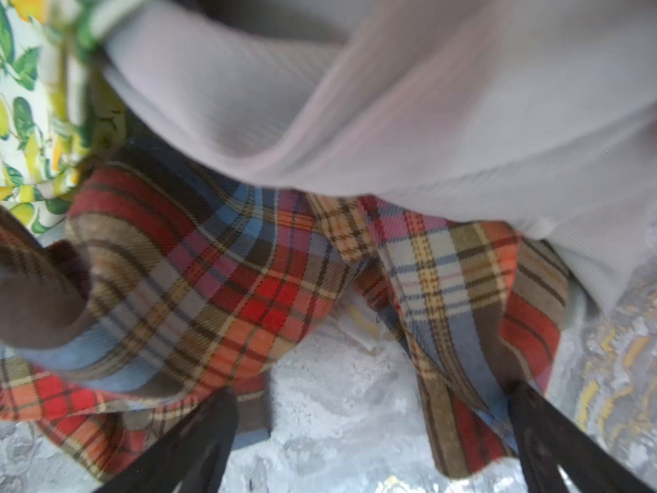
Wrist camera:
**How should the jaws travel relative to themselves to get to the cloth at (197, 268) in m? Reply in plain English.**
Move the gripper 0.059 m left, 0.036 m up and 0.021 m forward.

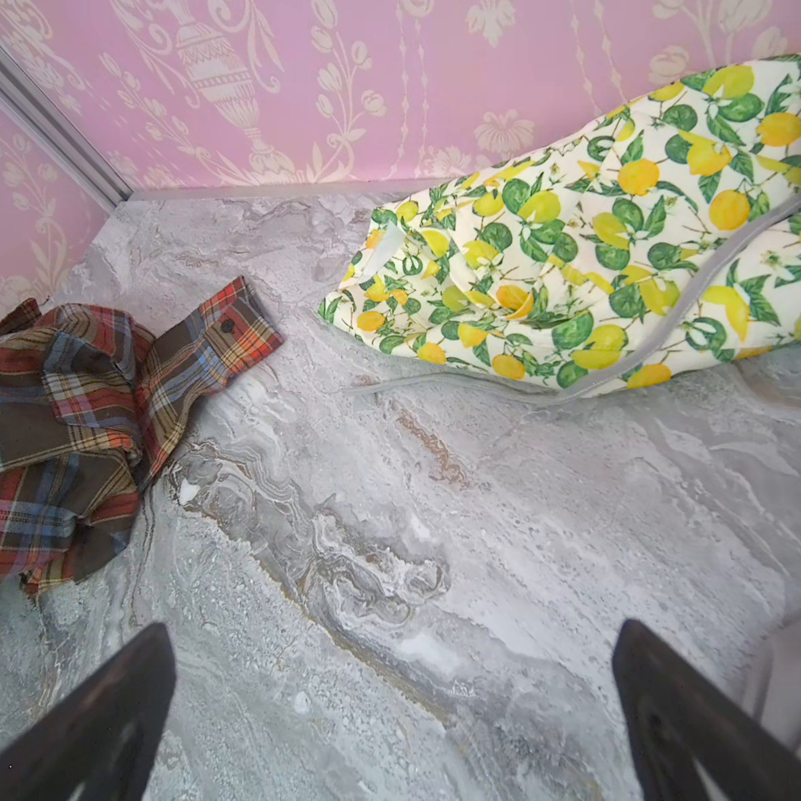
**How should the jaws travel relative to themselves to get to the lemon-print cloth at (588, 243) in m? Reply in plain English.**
Move the gripper 0.118 m right, 0.042 m up and 0.204 m forward.

